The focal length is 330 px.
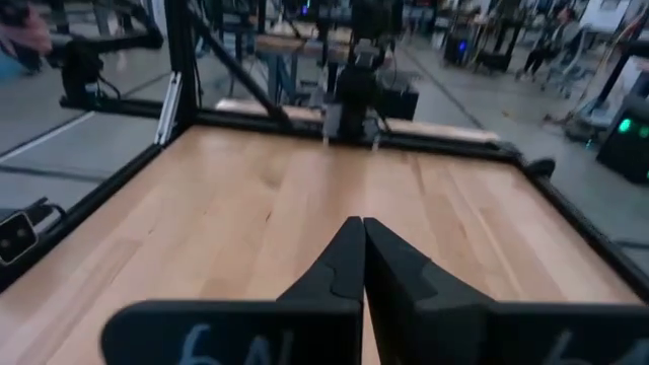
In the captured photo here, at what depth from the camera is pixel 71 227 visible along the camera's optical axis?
406 mm

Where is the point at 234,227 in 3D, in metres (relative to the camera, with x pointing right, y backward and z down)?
(-0.120, -0.431, 0.058)

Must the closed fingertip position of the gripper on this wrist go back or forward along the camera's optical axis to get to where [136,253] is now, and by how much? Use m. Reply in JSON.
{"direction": "forward", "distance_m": 0.260}

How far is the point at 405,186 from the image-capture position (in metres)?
0.581

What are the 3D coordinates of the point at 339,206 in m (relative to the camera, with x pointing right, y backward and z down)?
(0.020, -0.503, 0.035)

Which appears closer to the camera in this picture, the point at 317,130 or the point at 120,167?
the point at 120,167

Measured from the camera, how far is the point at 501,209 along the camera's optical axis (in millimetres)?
555

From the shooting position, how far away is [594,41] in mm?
4053

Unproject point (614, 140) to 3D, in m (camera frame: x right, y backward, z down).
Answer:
(2.654, -2.980, -0.397)

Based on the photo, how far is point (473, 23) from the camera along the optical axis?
173.78 inches

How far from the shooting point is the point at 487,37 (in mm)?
4458

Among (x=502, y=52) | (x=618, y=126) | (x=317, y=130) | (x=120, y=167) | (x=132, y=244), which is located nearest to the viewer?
(x=132, y=244)

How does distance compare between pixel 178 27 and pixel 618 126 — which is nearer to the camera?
pixel 178 27

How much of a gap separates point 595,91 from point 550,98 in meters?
0.774

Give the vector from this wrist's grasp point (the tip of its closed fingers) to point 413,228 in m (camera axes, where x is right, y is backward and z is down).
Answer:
(0.117, -0.370, 0.048)

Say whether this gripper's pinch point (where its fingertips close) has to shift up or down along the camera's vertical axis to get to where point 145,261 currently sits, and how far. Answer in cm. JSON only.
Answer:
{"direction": "down", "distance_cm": 6.8}

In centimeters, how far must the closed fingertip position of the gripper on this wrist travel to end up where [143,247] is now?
35.5

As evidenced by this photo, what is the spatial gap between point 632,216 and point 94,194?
300.4cm

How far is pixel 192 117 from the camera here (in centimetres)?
71.9

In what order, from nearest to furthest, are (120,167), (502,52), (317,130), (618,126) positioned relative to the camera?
(120,167)
(317,130)
(618,126)
(502,52)

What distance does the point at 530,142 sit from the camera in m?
3.090

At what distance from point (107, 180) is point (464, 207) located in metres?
0.573

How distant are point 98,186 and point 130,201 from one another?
0.243 feet

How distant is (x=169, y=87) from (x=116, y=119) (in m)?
0.200

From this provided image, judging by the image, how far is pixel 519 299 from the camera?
385mm

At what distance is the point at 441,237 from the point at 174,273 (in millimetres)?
350

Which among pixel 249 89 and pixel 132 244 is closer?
pixel 132 244
